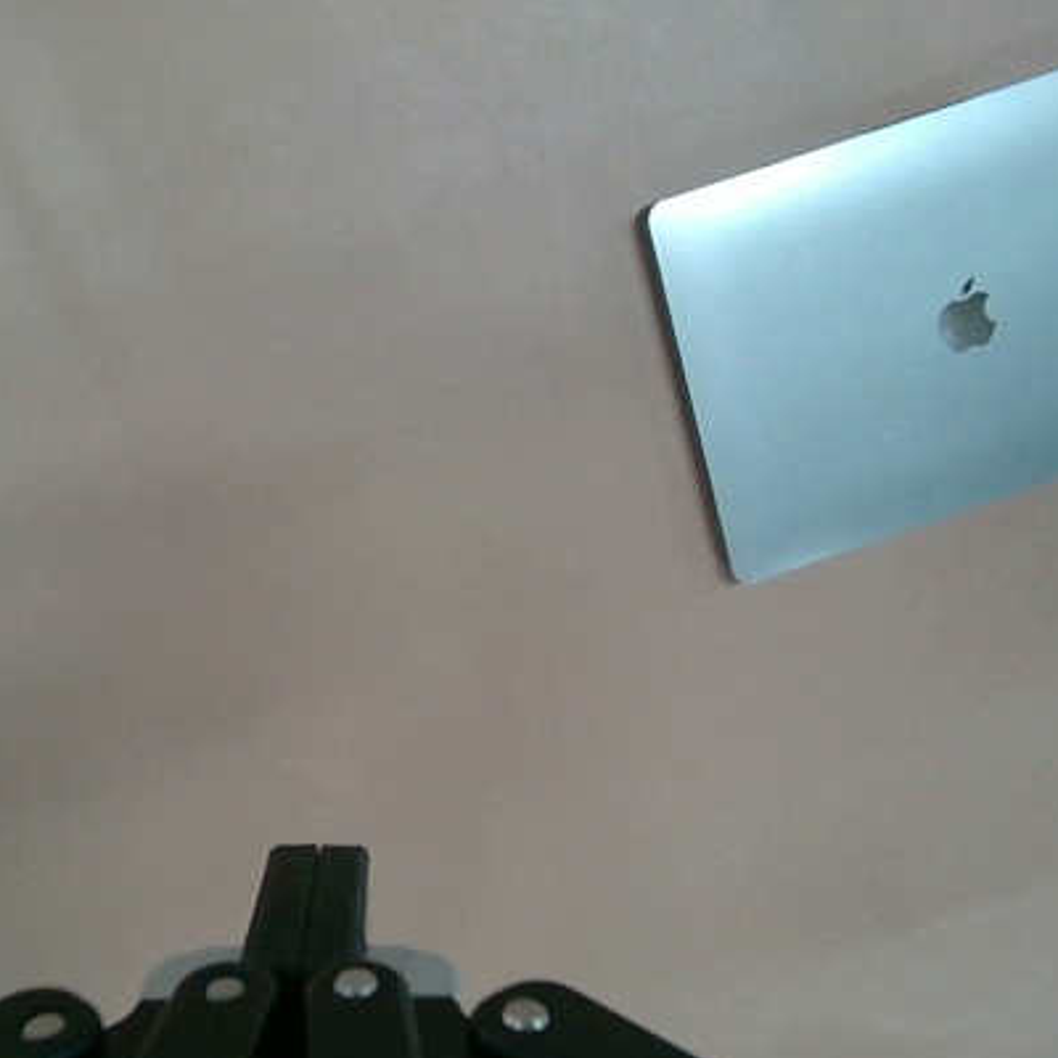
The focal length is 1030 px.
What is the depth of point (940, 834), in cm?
62.1
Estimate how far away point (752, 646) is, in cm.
57.8
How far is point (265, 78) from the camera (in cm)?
48.2
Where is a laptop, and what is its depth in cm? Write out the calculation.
Pixel: (953, 308)
Opposite edges: (910, 119), (1030, 485)
Size in pixels = √((1030 - 910)² + (485 - 119)²) = 385 px
Physical size ≈ 21.3 cm
Distance = focal length · physical size / size in pixels = 1030 · 21.3 / 385 = 57.0 cm
